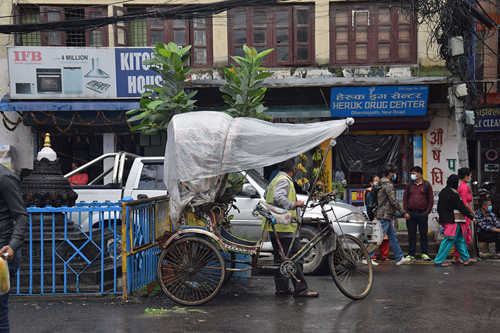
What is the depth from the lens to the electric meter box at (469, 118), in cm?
1191.4
